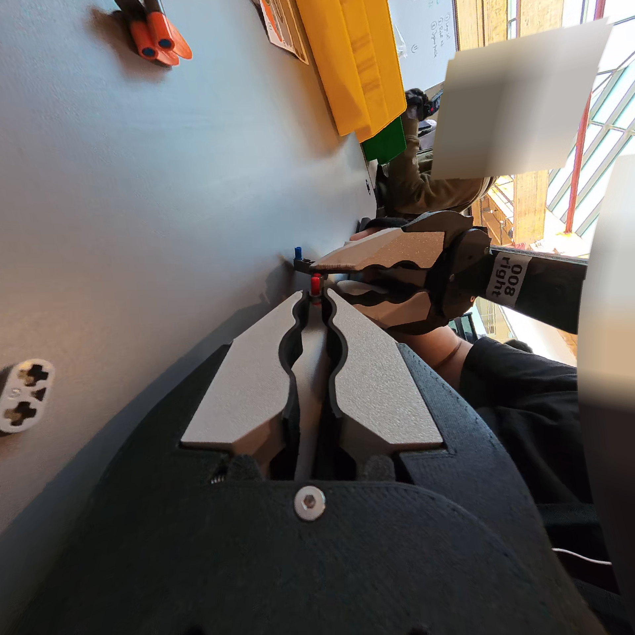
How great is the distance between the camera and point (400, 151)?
0.686 metres

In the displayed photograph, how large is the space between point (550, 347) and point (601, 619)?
5414mm

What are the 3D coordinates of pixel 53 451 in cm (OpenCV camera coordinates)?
(-6.3, 3.2, 6.3)

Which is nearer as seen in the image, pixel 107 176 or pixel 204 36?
pixel 107 176

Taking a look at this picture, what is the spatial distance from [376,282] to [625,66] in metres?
7.929

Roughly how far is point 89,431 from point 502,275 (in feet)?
0.840

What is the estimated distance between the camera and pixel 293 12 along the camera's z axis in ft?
1.030

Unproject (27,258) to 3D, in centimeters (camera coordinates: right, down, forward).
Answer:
(-7.1, -1.4, 6.5)

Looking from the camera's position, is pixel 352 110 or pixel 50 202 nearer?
pixel 50 202

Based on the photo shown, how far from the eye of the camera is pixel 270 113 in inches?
8.20

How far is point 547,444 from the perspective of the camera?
268 millimetres

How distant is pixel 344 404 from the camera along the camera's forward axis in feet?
0.240

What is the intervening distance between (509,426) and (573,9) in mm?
7241

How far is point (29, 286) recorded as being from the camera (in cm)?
6.5

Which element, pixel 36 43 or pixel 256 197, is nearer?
pixel 36 43

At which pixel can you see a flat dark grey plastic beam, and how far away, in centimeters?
(304, 263), 16.3 centimeters

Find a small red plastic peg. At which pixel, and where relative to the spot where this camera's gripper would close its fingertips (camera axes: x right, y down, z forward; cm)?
[315, 284], offset (-0.1, -0.4, -0.6)

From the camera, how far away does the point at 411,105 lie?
77.1cm

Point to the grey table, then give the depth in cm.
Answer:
[137, 178], 9.6 cm

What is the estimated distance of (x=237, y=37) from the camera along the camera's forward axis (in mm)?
182
